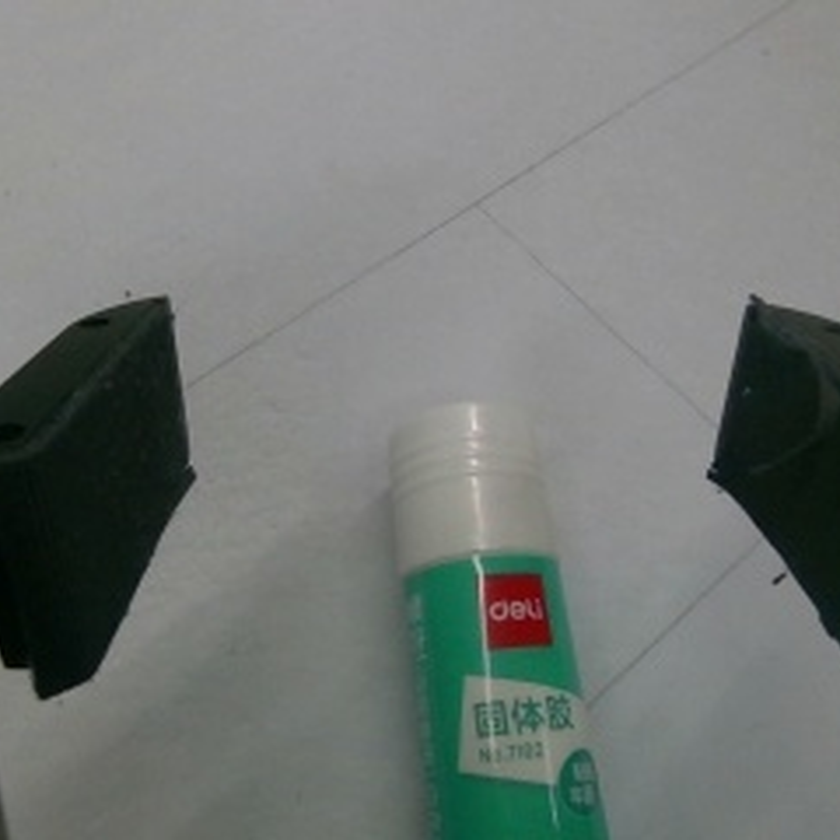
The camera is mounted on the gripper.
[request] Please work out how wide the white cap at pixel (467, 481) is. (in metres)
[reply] 0.022 m
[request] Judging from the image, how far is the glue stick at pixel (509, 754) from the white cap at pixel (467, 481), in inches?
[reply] 1.5 in
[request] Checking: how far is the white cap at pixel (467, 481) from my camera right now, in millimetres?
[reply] 115 mm
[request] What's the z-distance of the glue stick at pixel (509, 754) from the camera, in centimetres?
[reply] 9.8 cm
